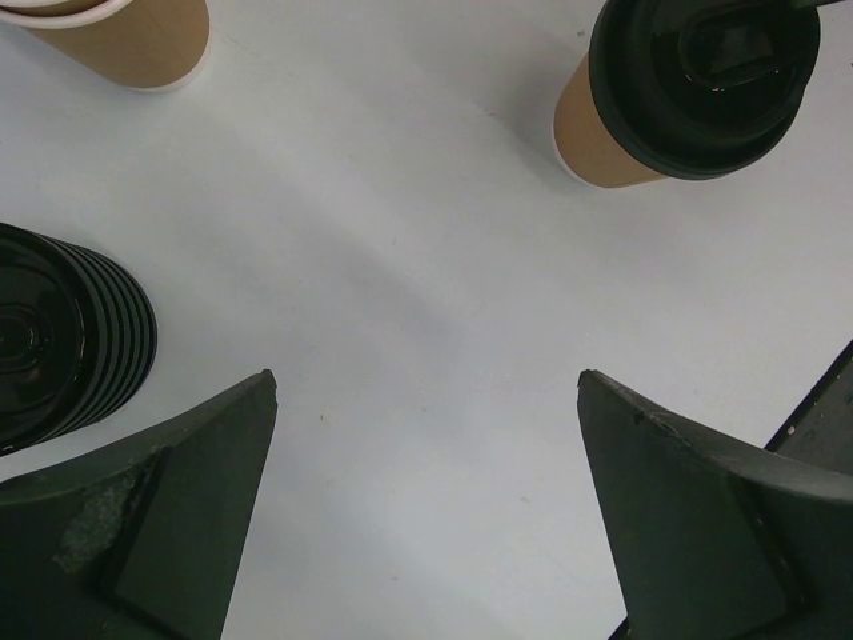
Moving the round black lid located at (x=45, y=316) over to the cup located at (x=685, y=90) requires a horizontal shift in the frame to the right.
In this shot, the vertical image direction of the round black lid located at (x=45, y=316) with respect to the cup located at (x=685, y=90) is down.
